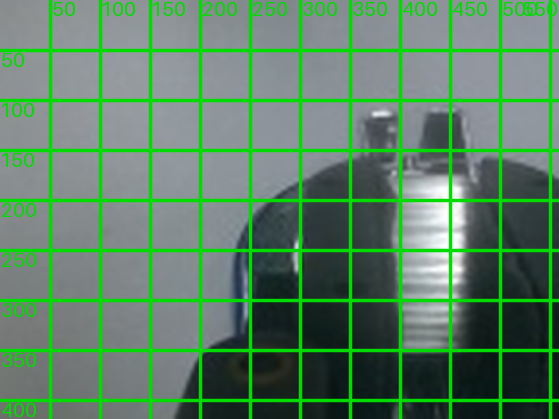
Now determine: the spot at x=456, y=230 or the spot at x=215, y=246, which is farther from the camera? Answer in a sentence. The spot at x=215, y=246 is further.
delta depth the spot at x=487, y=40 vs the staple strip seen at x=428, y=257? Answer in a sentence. The spot at x=487, y=40 is 77 millimeters farther back.
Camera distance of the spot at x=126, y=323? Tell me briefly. Somewhere near 149 millimeters.
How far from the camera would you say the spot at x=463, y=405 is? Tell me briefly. Looks like 89 millimeters.
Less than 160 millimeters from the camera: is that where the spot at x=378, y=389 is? Yes
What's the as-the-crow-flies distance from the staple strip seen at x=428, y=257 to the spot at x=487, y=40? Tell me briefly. About 91 millimeters, straight-line.
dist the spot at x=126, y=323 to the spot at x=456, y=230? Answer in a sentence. It's about 74 millimeters.
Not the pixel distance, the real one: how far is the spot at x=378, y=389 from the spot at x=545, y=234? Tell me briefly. approx 23 millimeters
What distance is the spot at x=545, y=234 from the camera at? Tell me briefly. Maybe 82 millimeters.
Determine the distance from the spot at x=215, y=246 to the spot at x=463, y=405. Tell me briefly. Roughly 73 millimeters.
